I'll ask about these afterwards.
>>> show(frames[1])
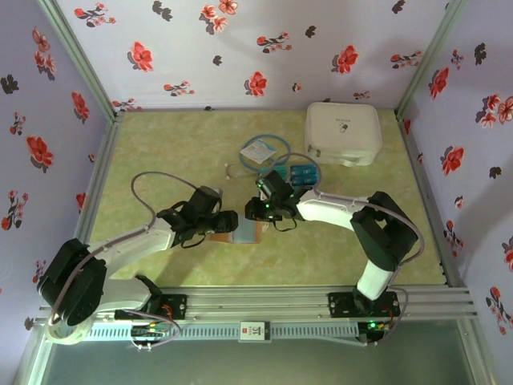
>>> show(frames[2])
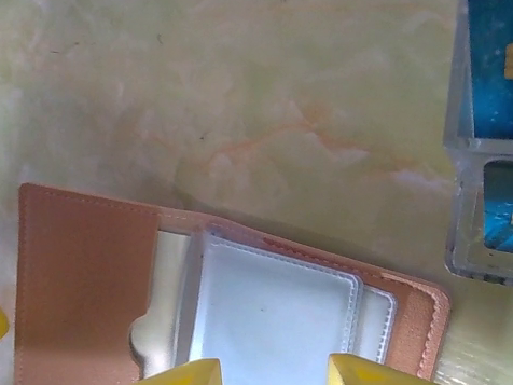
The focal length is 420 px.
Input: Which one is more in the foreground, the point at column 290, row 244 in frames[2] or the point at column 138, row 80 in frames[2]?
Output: The point at column 290, row 244 in frames[2]
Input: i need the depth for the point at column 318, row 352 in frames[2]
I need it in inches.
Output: About 4.9 in
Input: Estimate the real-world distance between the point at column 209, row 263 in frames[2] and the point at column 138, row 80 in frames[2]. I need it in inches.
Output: About 3.2 in
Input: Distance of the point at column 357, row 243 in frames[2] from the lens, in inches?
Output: About 4.9 in
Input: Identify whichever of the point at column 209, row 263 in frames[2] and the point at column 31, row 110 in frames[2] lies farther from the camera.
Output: The point at column 31, row 110 in frames[2]
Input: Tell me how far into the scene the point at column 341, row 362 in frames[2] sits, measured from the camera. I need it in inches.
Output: About 3.2 in
